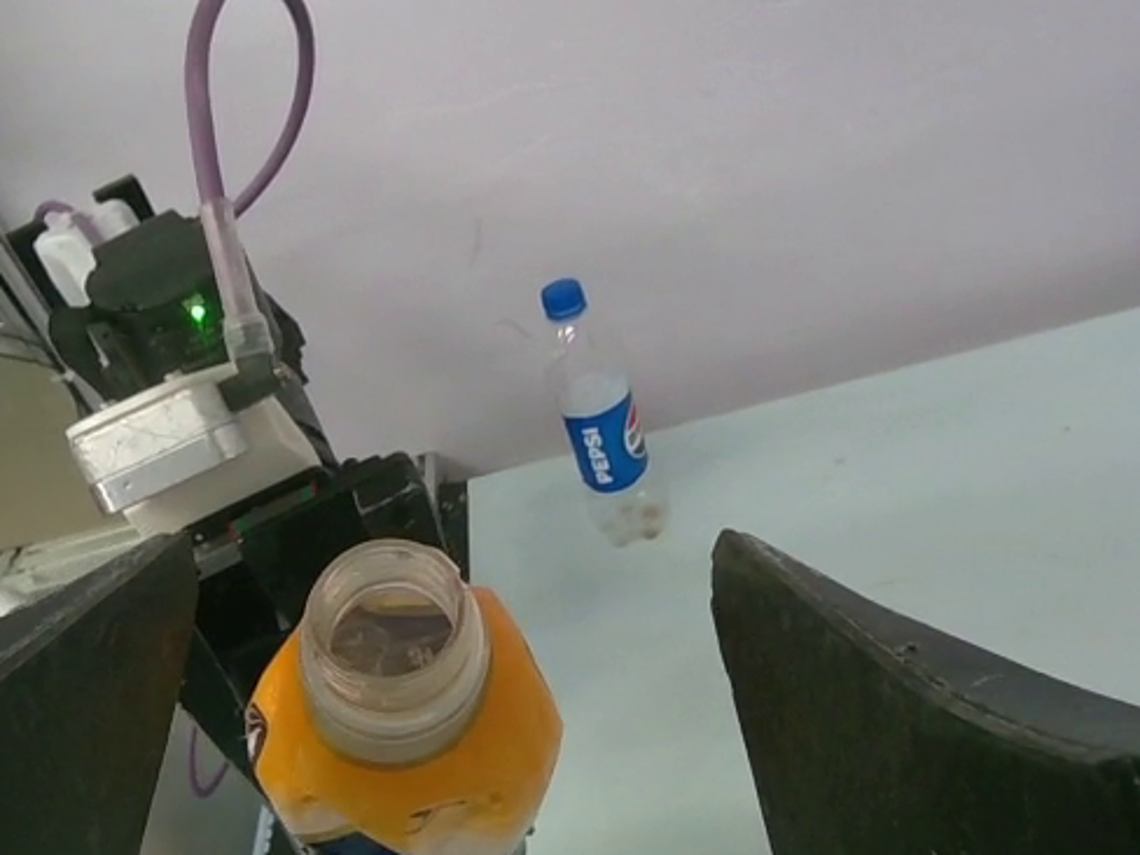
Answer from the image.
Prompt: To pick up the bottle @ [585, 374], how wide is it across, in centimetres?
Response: About 5.3 cm

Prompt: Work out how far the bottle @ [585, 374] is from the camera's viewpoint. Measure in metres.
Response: About 0.677 m

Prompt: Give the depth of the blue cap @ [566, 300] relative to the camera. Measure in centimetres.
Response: About 65.4 cm

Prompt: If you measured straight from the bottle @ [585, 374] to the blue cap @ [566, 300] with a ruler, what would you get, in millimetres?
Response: About 59 mm

